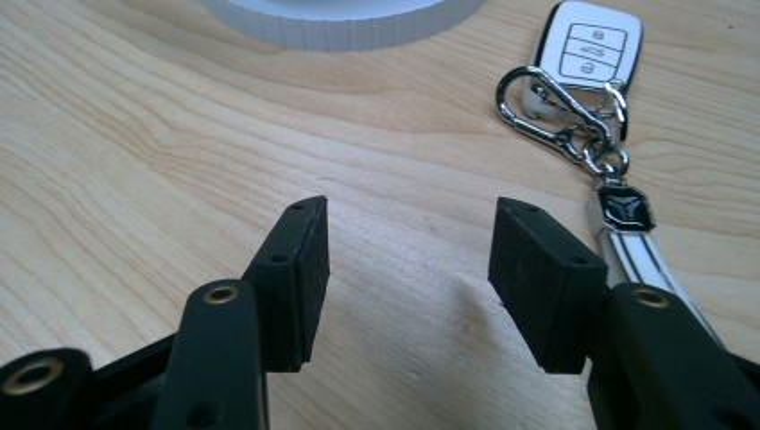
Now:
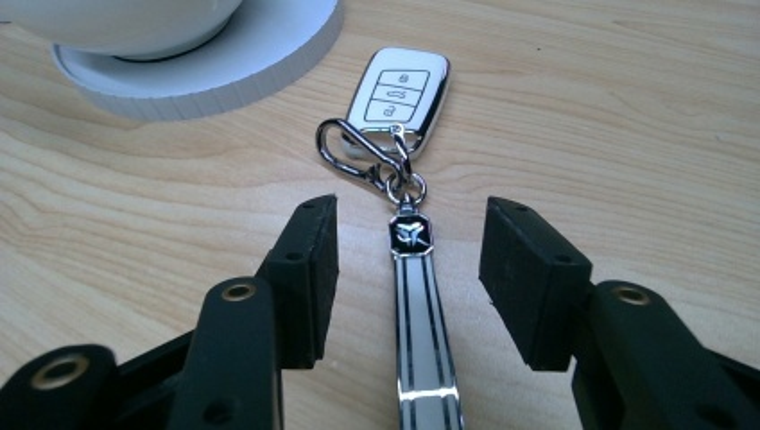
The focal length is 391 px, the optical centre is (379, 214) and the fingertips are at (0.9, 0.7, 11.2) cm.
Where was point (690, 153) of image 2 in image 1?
out of view
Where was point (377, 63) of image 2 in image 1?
[563, 15]
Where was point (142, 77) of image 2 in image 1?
out of view
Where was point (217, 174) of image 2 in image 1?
[374, 114]
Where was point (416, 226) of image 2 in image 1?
[631, 201]
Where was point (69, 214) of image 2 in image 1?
[204, 135]
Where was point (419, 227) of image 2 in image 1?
[634, 201]
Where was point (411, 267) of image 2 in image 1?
[631, 246]
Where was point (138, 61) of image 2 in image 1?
out of view
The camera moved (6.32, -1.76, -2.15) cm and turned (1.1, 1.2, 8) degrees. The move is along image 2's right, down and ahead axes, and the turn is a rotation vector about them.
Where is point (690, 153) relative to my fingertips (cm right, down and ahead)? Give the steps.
Same point in image 1: out of view, so can't triangulate
Depth by eye ≈ 17.0 cm
Right of the camera ≈ 13.7 cm
Down from the camera ≈ -2.7 cm
Offset = (right, down, depth) − fingertips = (13.7, -2.7, 17.0) − (0.9, 0.7, 11.2) = (12.8, -3.4, 5.8) cm
Between the fingers? no
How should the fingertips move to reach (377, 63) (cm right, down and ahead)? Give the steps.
Same point in image 1: (563, 15)
Lens distortion: small
Corrected for the turn = (563, 15) rotated by (-1.1, -1.2, -8) degrees = (523, 3)
Parallax in x = 523 − 377 = 146 px
Pixels from centre = 523 − 379 = 144 px
Depth = (focal length × move right − pixels from centre × move ahead) / parallax = (391 × 6.32 − 144 × (-2.15)) / 146 = (2471.12 − (-309.6)) / 146 = 2780.72 / 146 = 19.0 cm
Right of the camera = (x − centre x) × depth / focal length = (377 − 379) × 19.0 / 391 = -0.1 cm
Down from the camera = (y − centre y) × depth / focal length = (63 − 214) × 19.0 / 391 = -7.3 cm
Offset = (right, down, depth) − fingertips = (-0.1, -7.3, 19.0) − (0.9, 0.7, 11.2) = (-1.0, -8.0, 7.8) cm
Between the fingers? no
